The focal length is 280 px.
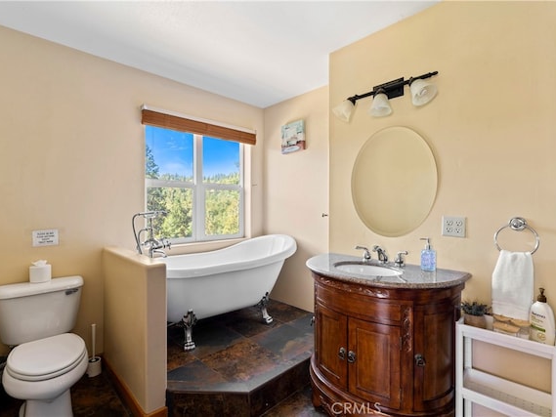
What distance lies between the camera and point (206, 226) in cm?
307

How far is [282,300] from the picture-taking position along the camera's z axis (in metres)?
3.19

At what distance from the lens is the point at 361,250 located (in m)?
2.10

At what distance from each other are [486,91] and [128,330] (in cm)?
255

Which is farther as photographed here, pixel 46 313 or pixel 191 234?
pixel 191 234

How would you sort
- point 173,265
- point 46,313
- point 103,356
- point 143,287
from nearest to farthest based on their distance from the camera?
1. point 143,287
2. point 46,313
3. point 103,356
4. point 173,265

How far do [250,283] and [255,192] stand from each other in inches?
51.3

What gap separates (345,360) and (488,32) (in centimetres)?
198

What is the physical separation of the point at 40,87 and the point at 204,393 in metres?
2.41

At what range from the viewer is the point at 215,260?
2960 millimetres

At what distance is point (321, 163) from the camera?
2853 millimetres

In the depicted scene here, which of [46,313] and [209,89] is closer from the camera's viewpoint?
[46,313]

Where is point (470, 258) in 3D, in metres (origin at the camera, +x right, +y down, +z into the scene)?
(1.10, 0.28, 1.59)

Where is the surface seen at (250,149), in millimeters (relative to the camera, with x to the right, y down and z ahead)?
(-338, -723, 3392)

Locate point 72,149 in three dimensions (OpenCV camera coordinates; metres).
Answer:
(-1.60, -0.46, 2.12)

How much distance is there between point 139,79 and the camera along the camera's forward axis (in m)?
2.46

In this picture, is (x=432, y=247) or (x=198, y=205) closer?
(x=432, y=247)

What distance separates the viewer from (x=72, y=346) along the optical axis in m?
1.63

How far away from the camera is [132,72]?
2428 mm

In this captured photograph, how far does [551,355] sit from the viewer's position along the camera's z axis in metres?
1.20

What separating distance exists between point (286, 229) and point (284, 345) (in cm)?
132

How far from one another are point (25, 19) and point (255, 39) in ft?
5.00

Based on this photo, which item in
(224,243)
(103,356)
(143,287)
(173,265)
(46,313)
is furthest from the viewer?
(224,243)
